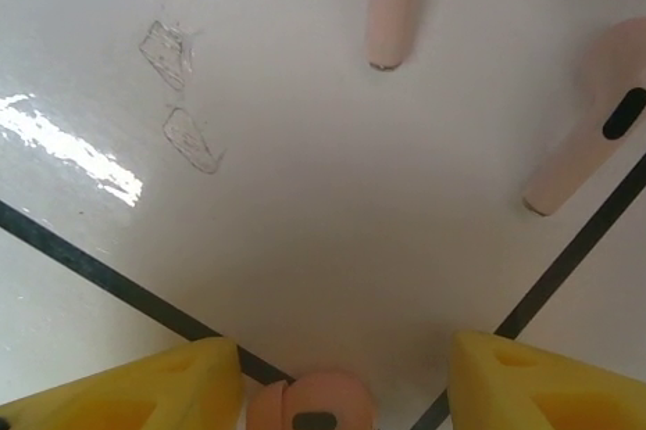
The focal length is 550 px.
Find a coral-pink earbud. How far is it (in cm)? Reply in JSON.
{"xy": [313, 423], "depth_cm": 8.3}
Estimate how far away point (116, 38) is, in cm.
8.1
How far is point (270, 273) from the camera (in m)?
0.090
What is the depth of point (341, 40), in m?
0.082
